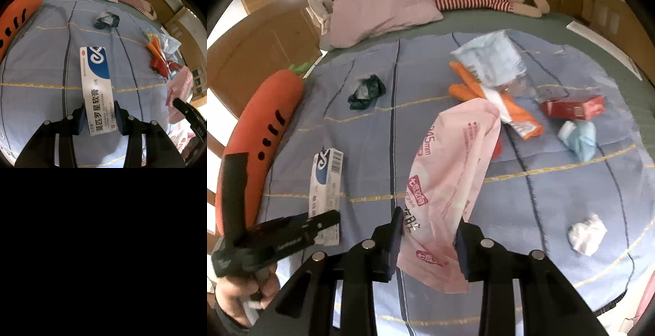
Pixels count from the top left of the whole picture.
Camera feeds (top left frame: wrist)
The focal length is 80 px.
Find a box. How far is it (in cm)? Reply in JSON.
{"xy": [96, 88], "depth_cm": 10.6}
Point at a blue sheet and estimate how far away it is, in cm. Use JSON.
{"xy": [39, 64], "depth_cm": 11.4}
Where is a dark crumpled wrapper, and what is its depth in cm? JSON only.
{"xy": [106, 20], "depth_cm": 16.3}
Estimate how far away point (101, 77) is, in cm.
11.1
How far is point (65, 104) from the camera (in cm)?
11.4
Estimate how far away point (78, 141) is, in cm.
10.1
